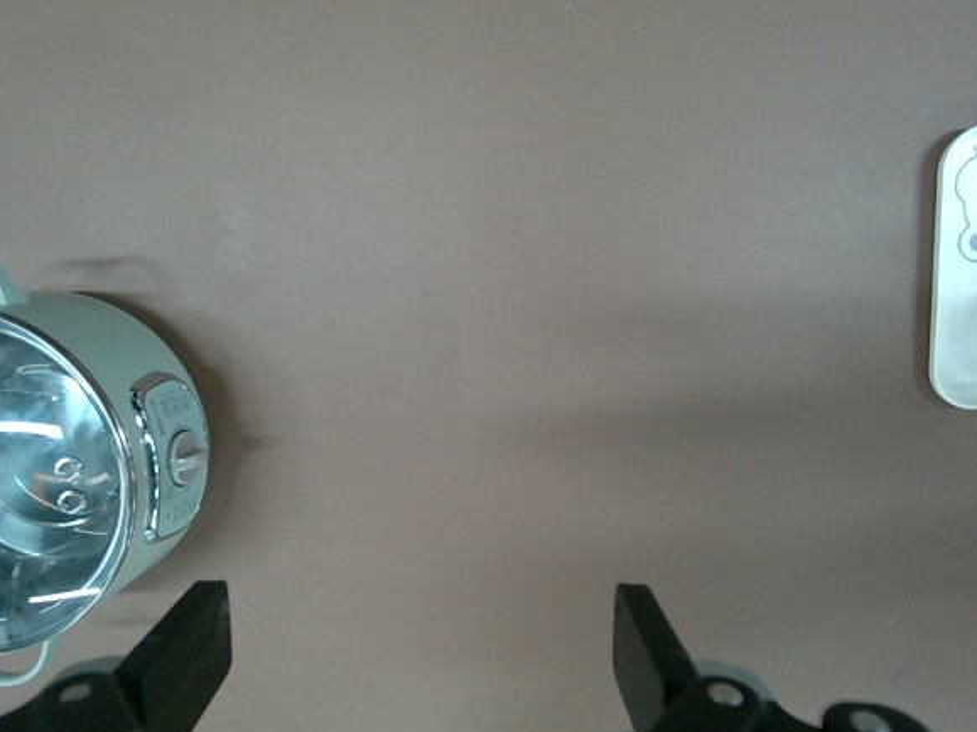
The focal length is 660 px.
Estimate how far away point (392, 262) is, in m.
0.536
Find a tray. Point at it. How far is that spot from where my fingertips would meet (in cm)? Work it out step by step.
Where the fingertips would meet: at (421, 618), depth ≈ 16.4 cm
Tray: at (967, 331), depth ≈ 52.4 cm
Ahead = object depth − fingertip depth = 52.4 − 16.4 = 36.0 cm
Right of the fingertips ≈ 41.8 cm
Down from the fingertips ≈ -9.5 cm
Straight-line distance = √(ahead² + right² + down²) = √(36.0² + 41.8² + (-9.5)²) = 56.0 cm
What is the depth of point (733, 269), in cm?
52.8
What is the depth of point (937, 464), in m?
0.542
